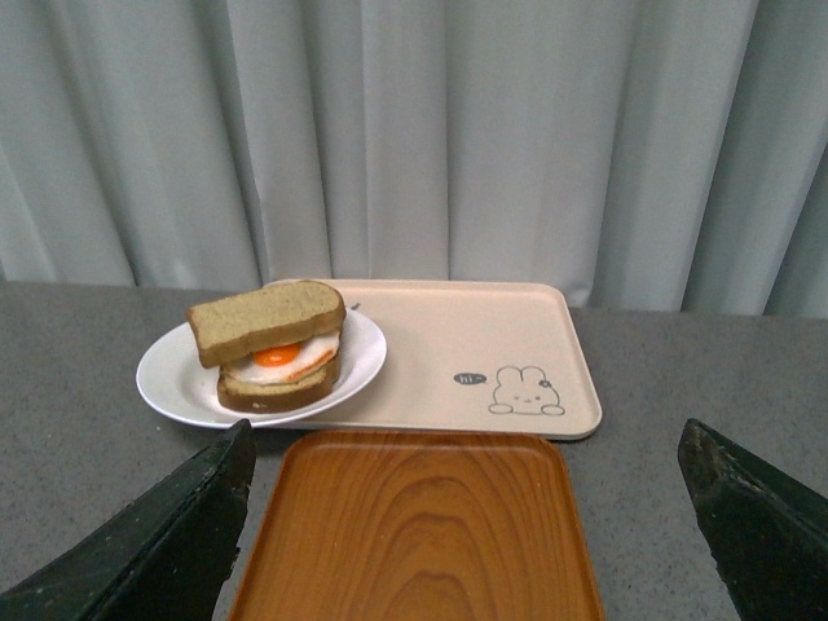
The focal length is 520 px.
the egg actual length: 9 centimeters
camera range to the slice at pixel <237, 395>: 44 centimeters
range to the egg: 47 centimeters
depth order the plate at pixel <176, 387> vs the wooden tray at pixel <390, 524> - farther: the plate
